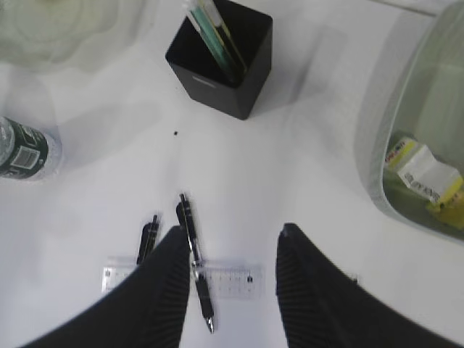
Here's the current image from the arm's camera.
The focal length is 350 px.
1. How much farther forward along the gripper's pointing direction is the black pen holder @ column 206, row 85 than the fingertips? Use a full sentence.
Depth-wise, along the approach, the black pen holder @ column 206, row 85 lies in front of the fingers by 22.3cm.
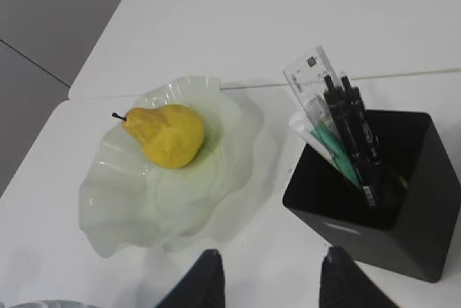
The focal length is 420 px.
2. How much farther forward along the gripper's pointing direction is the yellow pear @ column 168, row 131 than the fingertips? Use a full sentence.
Depth-wise, along the approach, the yellow pear @ column 168, row 131 lies in front of the fingers by 32.7cm.
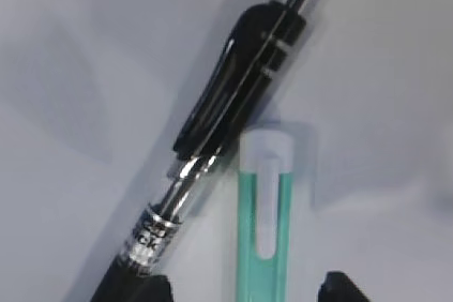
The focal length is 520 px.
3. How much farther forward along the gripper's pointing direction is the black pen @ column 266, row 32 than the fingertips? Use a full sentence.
Depth-wise, along the approach, the black pen @ column 266, row 32 lies in front of the fingers by 3.9cm.
